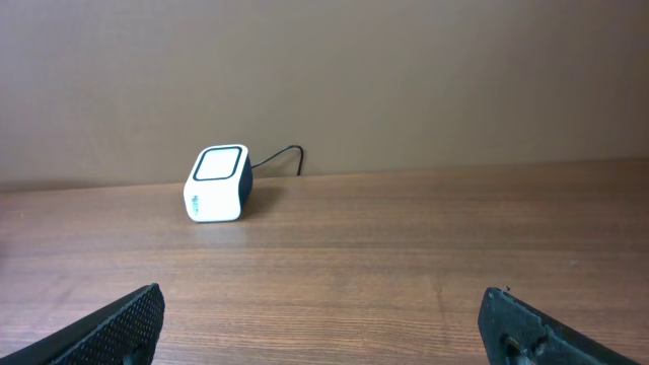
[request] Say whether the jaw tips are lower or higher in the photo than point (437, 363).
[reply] Higher.
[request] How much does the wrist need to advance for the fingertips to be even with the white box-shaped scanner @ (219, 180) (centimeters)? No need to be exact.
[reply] 39 centimeters.
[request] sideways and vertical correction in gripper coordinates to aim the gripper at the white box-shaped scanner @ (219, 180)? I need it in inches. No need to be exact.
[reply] Left: 6 inches, then down: 5 inches.
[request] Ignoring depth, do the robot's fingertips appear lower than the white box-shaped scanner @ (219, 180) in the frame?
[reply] Yes.
